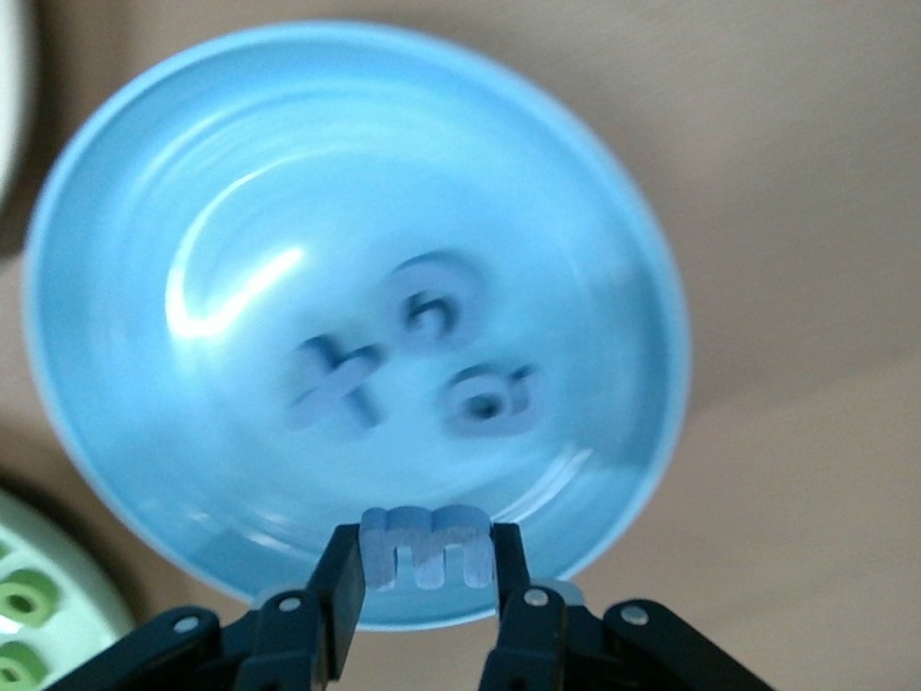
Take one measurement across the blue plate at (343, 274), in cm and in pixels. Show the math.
Real size ≈ 20.0 cm
Edges: (27, 328), (679, 283)
Size in pixels = √((679 − 27)² + (328 − 283)²) = 654 px
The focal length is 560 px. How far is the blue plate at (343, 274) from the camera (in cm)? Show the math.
Distance = focal length × real size / size in pixels = 560 × 20.0 / 654 = 17.1 cm
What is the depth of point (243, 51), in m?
0.13
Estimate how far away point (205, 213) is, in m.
0.17
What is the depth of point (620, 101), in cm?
15.6
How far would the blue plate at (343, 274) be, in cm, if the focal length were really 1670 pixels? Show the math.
Distance = focal length × real size / size in pixels = 1670 × 20.0 / 654 = 51.1 cm
